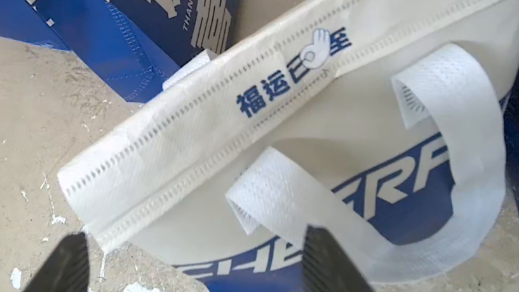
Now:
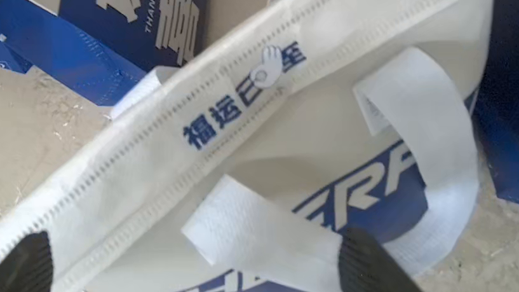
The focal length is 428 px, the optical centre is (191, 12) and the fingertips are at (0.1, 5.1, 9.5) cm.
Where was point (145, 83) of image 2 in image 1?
[195, 61]
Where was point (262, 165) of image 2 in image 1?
[302, 144]
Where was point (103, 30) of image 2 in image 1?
[146, 22]
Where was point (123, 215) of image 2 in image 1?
[178, 169]
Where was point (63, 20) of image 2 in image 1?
[113, 7]
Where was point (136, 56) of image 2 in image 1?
[173, 51]
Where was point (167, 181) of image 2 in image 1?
[219, 143]
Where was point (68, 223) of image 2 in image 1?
[131, 169]
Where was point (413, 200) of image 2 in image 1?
[439, 202]
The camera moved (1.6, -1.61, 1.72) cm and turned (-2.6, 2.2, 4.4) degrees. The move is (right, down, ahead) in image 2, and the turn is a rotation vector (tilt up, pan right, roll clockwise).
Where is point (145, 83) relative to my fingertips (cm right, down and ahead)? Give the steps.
Match in image 1: (195, 61)
Lens distortion: small
With the camera's turn undone = (195, 61) rotated by (2.6, -2.2, -4.4) degrees = (182, 42)
Shift in y = 42 - 83 = -41 px
Pixels from centre = 42 - 12 = 30 px
Depth = (focal length * move down - pixels from centre * move ahead) / shift = (428 * (-1.61) - 30 * 1.72) / (-41) = (-689.08 - 51.6) / (-41) = -740.68 / (-41) = 18.1 cm
Right of the camera ~ -1.9 cm
Down from the camera ~ 2.8 cm
Offset = (right, down, depth) - fingertips = (-1.9, 2.8, 18.1) - (0.1, 5.1, 9.5) = (-2.0, -2.3, 8.6) cm
Between the fingers? no
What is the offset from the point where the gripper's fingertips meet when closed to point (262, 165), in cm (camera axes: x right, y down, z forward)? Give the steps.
Match in image 1: (302, 144)
Lens distortion: small
With the camera's turn undone = (302, 144) rotated by (2.6, -2.2, -4.4) degrees = (292, 114)
Shift in y = 114 - 165 = -51 px
Pixels from centre = 114 - 12 = 102 px
Depth = (focal length * move down - pixels from centre * move ahead) / shift = (428 * (-1.61) - 102 * 1.72) / (-51) = (-689.08 - 175.44) / (-51) = -864.52 / (-51) = 17.0 cm
Right of the camera ~ 2.8 cm
Down from the camera ~ 5.6 cm
Offset = (right, down, depth) - fingertips = (2.8, 5.6, 17.0) - (0.1, 5.1, 9.5) = (2.7, 0.5, 7.5) cm
Between the fingers? no
